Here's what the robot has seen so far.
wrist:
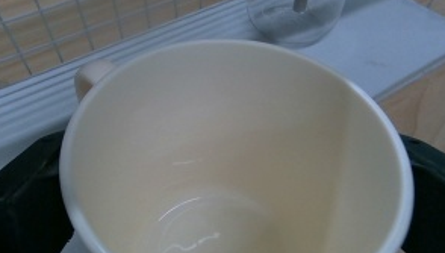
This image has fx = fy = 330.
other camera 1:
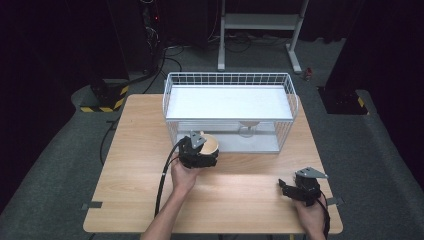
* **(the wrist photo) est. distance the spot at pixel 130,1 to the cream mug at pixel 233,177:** 9.6 inches.
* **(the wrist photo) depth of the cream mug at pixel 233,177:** 5.4 inches.
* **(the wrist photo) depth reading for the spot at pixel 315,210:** 4.1 inches.
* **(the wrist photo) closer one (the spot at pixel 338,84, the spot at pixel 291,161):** The spot at pixel 338,84.
